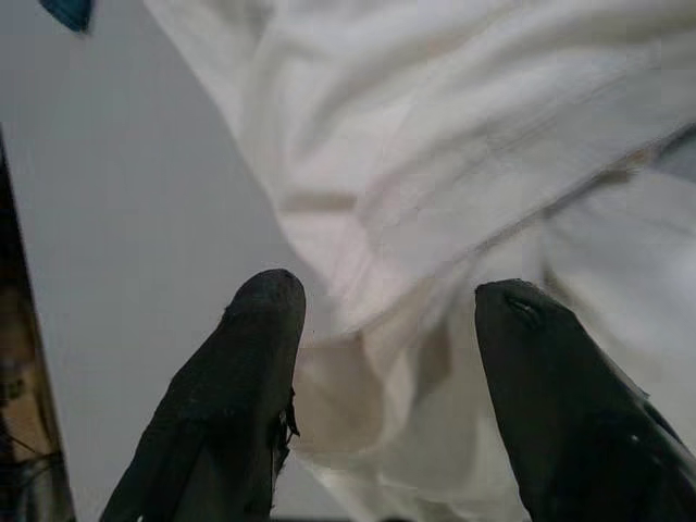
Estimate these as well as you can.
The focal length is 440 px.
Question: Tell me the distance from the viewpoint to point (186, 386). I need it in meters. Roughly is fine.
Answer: 0.07 m or so.

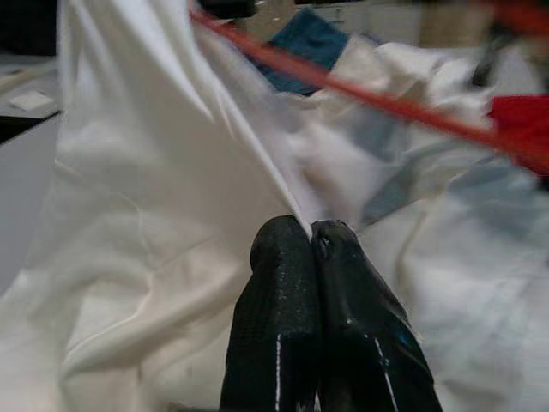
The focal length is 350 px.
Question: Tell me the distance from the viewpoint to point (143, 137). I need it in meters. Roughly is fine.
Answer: 0.13 m or so.

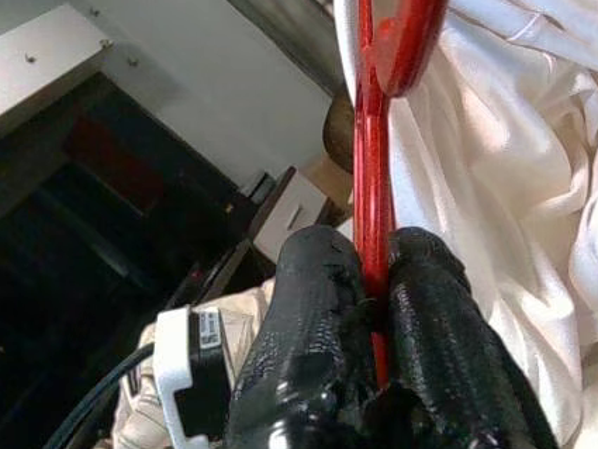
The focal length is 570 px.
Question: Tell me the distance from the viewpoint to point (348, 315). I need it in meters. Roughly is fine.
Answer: 0.07 m or so.

